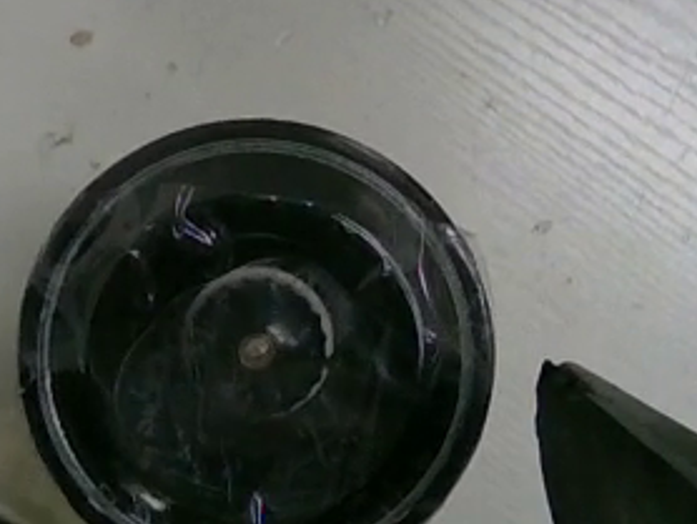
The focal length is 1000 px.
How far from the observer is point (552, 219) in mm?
264

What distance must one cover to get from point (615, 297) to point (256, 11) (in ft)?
0.394

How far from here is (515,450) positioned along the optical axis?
266 millimetres

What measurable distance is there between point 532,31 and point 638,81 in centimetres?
3.1

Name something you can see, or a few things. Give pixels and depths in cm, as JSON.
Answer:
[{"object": "black-lidded jar", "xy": [259, 367], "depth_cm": 13.3}]

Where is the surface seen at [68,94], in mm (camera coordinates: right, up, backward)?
(-73, 44, -254)

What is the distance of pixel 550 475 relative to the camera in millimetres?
146

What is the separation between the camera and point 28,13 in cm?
25.2

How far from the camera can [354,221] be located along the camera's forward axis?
0.438 ft

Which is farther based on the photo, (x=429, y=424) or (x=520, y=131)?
(x=520, y=131)

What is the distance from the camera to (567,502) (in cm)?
13.7

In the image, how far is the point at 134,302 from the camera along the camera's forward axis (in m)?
0.131

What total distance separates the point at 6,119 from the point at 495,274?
0.440 ft

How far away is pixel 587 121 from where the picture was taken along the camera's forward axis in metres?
0.264

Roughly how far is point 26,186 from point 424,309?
0.155 m

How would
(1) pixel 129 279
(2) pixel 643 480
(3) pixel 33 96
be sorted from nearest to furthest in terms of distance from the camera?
(2) pixel 643 480 < (1) pixel 129 279 < (3) pixel 33 96

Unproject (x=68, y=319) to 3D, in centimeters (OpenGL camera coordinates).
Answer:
(-3.7, -0.8, -13.0)
